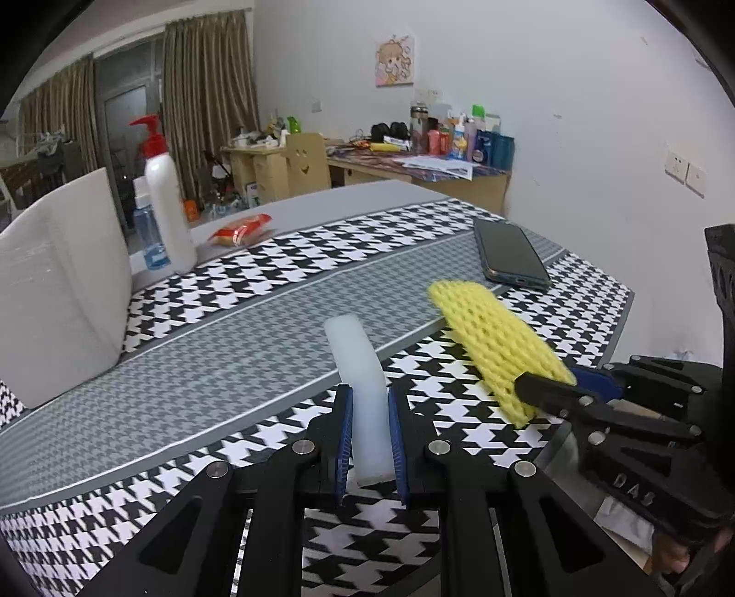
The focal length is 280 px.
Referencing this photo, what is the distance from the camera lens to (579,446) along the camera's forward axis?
0.084 metres

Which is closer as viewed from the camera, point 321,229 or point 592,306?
point 592,306

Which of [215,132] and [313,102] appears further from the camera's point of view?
[215,132]

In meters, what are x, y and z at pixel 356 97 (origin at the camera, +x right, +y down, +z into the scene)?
(-0.082, -1.400, 1.379)

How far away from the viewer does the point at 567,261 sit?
1.058 feet

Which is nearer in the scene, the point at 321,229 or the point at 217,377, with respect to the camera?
the point at 217,377

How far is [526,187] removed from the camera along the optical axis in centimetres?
90.2

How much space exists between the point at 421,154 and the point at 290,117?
1.771m

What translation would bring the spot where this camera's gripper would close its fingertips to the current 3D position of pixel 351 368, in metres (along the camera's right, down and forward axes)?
(-0.009, -0.011, 0.009)

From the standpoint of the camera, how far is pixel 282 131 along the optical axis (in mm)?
1510

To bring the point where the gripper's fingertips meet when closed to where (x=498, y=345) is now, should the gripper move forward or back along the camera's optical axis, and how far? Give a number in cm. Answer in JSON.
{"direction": "forward", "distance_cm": 2.7}

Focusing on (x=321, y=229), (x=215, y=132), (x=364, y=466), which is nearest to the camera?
(x=364, y=466)

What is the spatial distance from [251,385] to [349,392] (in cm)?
9.2

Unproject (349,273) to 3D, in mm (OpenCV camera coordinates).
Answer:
(-20, -45, 274)

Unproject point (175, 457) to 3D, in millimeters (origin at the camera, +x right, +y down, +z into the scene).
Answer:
(-117, 83, 126)

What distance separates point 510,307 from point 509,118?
1052 millimetres

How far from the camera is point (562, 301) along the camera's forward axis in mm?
246

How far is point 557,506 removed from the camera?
0.049 meters

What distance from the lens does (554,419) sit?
14.8 cm

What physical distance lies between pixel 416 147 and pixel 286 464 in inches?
49.87

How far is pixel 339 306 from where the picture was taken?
235mm

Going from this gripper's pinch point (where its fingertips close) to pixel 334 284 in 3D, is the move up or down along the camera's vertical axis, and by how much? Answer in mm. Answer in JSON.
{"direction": "up", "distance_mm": 68}

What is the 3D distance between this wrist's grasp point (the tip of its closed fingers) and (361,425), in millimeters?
17

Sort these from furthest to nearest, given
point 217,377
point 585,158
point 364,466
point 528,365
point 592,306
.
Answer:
1. point 585,158
2. point 592,306
3. point 217,377
4. point 528,365
5. point 364,466

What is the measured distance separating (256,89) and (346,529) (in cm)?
402.6

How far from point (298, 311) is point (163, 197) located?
204 millimetres

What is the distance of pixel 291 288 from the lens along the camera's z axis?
0.256 meters
